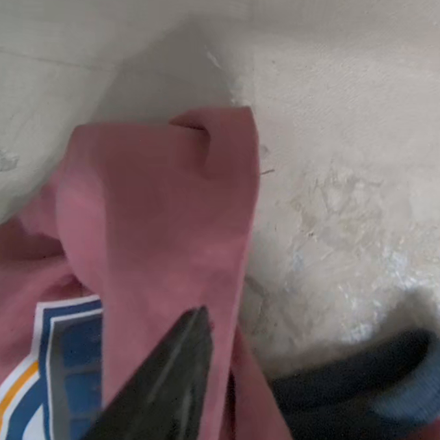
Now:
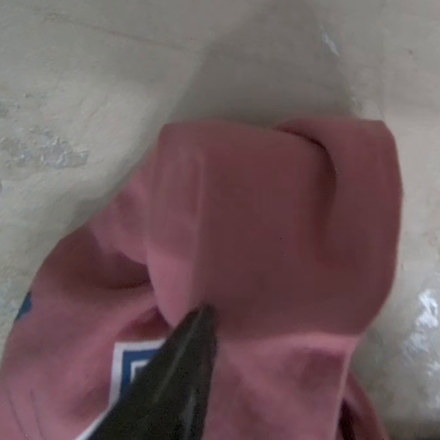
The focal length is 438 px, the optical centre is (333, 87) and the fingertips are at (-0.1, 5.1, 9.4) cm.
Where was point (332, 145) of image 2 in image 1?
[211, 128]
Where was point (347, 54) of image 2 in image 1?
[226, 66]
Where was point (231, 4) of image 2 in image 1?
[135, 33]
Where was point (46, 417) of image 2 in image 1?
out of view
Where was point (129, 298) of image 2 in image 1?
[47, 265]
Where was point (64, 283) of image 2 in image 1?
out of view
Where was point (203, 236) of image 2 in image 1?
[108, 211]
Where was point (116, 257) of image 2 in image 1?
[38, 237]
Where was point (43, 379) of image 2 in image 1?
out of view
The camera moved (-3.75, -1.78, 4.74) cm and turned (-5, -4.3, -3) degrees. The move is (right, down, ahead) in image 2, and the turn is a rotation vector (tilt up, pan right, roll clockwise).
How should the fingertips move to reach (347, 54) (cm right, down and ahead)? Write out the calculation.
Same point in image 1: (226, 66)
Lens distortion: small
Without the rotation = (226, 66) rotated by (5, 4.3, 3) degrees = (262, 23)
Disparity in x = 262 − 347 = -85 px
Pixels from centre = 262 − 333 = -71 px
Depth = (focal length × move right − pixels from centre × move ahead) ÷ disparity = (438 × (-3.75) − (-71) × 4.74) ÷ (-85) = (-1642.5 − (-336.54)) ÷ (-85) = -1305.96 ÷ (-85) = 15.4 cm
Right of the camera = (x − centre x) × depth ÷ focal length = (347 − 333) × 15.4 ÷ 438 = 0.5 cm
Down from the camera = (y − centre y) × depth ÷ focal length = (54 − 87) × 15.4 ÷ 438 = -1.2 cm
Offset = (right, down, depth) − fingertips = (0.5, -1.2, 15.4) − (-0.1, 5.1, 9.4) = (0.6, -6.3, 6.0) cm
Between the fingers? no
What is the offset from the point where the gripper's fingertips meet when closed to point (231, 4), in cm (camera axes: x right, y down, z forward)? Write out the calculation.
Same point in image 1: (135, 33)
Lens distortion: small
Without the rotation = (135, 33) rotated by (5, 4.3, 3) degrees = (175, -13)
Disparity in x = 175 − 231 = -56 px
Pixels from centre = 175 − 333 = -158 px
Depth = (focal length × move right − pixels from centre × move ahead) ÷ disparity = (438 × (-3.75) − (-158) × 4.74) ÷ (-56) = (-1642.5 − (-748.92)) ÷ (-56) = -893.58 ÷ (-56) = 16.0 cm
Right of the camera ≈ -3.7 cm
Down from the camera ≈ -2.8 cm
Offset = (right, down, depth) − fingertips = (-3.7, -2.8, 16.0) − (-0.1, 5.1, 9.4) = (-3.6, -7.9, 6.6) cm
Between the fingers? no
